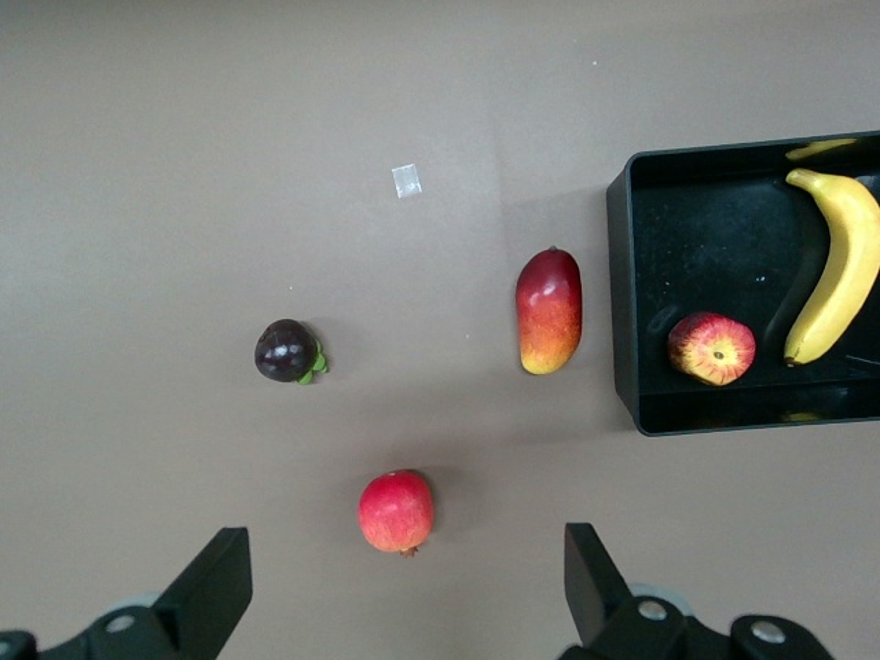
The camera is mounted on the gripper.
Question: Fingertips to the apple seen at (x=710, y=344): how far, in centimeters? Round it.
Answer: 41

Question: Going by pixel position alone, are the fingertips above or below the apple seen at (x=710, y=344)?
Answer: below

